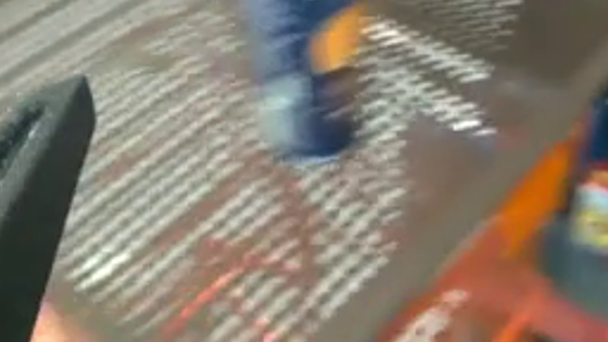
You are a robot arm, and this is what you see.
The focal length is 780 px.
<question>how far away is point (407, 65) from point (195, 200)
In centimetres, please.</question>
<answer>17.0 centimetres</answer>
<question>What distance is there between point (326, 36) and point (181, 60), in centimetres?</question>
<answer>17.0 centimetres</answer>
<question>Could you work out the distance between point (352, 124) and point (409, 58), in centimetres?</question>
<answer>9.8 centimetres</answer>
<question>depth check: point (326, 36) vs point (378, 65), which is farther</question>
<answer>point (378, 65)</answer>
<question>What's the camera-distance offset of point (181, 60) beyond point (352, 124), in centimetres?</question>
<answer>8.4 centimetres</answer>
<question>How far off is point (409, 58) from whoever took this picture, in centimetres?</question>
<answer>53.3 centimetres</answer>
